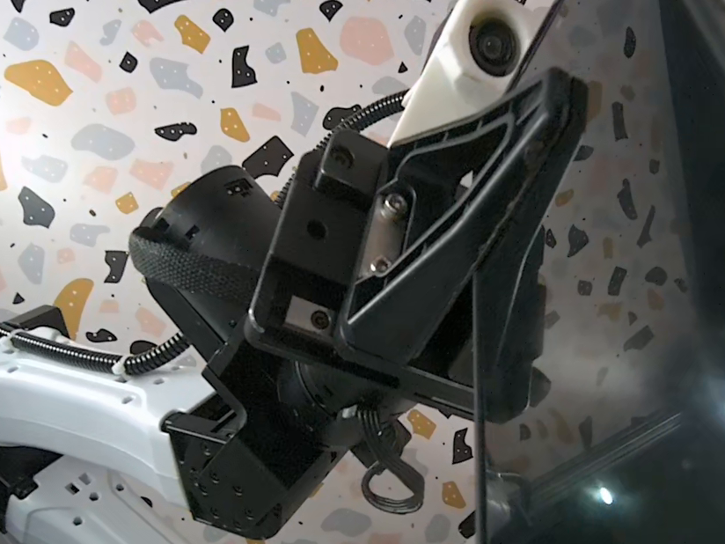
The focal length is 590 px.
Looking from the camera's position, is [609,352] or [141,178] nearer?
[609,352]

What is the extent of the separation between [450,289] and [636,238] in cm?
6.7

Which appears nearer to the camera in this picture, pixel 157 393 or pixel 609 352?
pixel 609 352

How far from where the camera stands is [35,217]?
73.6 centimetres

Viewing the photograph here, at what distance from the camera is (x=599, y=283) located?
0.091 m

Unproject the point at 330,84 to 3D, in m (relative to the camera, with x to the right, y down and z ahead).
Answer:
(-0.030, -0.204, 0.755)

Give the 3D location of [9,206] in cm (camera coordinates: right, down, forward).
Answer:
(-37.6, -5.9, 73.5)

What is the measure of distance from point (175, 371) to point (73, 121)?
48.3 cm

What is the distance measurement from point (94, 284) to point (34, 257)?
65 millimetres

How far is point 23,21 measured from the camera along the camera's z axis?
0.740 m

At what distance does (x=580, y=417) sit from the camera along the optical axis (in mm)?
83

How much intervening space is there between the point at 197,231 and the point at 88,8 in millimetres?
593

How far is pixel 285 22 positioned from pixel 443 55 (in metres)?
0.580

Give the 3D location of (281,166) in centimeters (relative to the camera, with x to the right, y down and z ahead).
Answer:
(-8.8, -11.2, 75.2)

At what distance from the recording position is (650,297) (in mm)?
77

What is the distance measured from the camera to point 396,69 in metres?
0.756

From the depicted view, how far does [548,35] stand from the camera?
0.485 ft

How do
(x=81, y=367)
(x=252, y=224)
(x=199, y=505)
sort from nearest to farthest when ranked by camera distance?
1. (x=252, y=224)
2. (x=199, y=505)
3. (x=81, y=367)

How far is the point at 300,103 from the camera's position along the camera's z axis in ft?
2.473

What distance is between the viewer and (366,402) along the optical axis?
8.51 inches

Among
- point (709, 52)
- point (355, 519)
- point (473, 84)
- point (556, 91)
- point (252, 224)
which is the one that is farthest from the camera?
point (355, 519)

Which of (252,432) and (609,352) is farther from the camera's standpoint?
(252,432)

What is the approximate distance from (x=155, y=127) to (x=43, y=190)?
13.6cm
